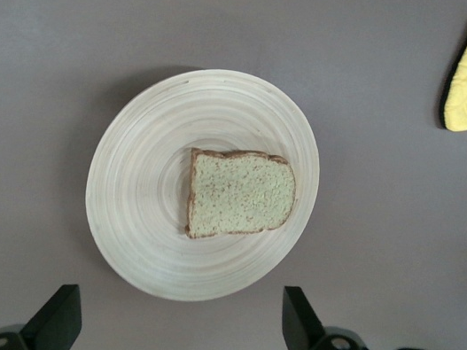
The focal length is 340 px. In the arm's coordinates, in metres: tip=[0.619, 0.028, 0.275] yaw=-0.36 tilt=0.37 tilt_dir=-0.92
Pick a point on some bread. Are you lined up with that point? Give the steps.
Bread: pixel (242, 190)
Where the gripper would land: (124, 172)
Gap right in the image ≈ 0.149 m
Gap up in the image ≈ -0.038 m
Image right, in the arm's axes = (cos(yaw), sin(yaw)) = (cos(-0.36), sin(-0.36)) = (0.936, -0.352)
Image up, in the arm's axes = (-sin(yaw), cos(yaw)) = (0.352, 0.936)
Move = gap right × image right + gap up × image up = 0.149 × (0.936, -0.352) + (-0.038) × (0.352, 0.936) = (0.126, -0.088) m
New position = tip + move = (0.619, 0.028) + (0.126, -0.088) = (0.745, -0.060) m
Distance to move = √(0.126² + (-0.088)²) = 0.154 m
Lined up (within 0.02 m)? 0.154 ≥ 0.02, so no
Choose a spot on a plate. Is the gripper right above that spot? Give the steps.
Plate: pixel (216, 110)
Where the gripper would land: (124, 172)
Gap right in the image ≈ 0.116 m
Gap up in the image ≈ 0.066 m
Image right, in the arm's axes = (cos(yaw), sin(yaw)) = (cos(-0.36), sin(-0.36)) = (0.936, -0.352)
Image up, in the arm's axes = (-sin(yaw), cos(yaw)) = (0.352, 0.936)
Move = gap right × image right + gap up × image up = 0.116 × (0.936, -0.352) + 0.066 × (0.352, 0.936) = (0.132, 0.021) m
New position = tip + move = (0.619, 0.028) + (0.132, 0.021) = (0.751, 0.049) m
Distance to move = √(0.132² + 0.021²) = 0.134 m
Lined up (within 0.02 m)? 0.134 ≥ 0.02, so no
